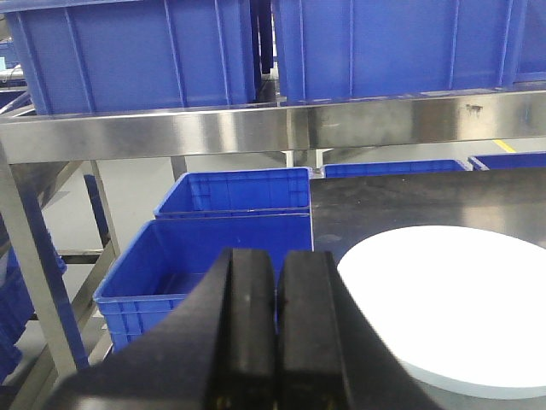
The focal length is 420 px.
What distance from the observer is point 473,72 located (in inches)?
22.00

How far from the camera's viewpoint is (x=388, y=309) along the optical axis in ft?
1.000

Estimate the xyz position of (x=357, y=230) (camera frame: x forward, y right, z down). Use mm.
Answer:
(447, 100, 46)

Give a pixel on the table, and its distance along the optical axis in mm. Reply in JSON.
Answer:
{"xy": [328, 224], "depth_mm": 464}

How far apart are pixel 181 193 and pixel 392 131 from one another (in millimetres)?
849

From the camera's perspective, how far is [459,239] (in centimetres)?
37.6

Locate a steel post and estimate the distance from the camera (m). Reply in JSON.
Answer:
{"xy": [34, 282], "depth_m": 0.699}

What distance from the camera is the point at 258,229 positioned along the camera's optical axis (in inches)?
42.37

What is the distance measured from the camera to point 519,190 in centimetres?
49.2

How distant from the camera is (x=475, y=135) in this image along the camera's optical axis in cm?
54.1

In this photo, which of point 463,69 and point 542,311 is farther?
point 463,69

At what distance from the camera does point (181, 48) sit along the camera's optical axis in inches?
22.35

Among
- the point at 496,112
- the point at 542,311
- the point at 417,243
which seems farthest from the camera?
the point at 496,112

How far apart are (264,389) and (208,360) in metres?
0.017

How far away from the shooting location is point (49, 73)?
0.592m

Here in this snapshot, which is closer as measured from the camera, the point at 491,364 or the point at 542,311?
the point at 491,364

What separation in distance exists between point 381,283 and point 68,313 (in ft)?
2.060

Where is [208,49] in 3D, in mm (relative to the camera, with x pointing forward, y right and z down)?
(565, -71, -184)

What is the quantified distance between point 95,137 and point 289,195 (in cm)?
79.0
